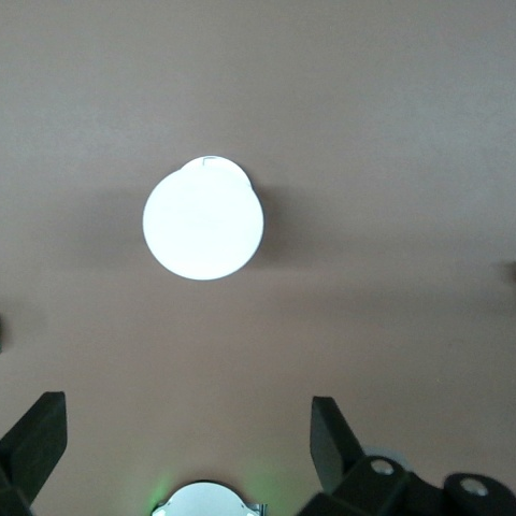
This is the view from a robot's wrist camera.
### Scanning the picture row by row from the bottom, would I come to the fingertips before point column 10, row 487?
no

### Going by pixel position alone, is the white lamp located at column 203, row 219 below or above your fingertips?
above

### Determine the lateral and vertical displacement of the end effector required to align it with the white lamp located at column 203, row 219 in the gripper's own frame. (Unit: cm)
0.1 left, then 8.2 up

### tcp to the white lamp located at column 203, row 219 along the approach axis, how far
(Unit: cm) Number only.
25.1

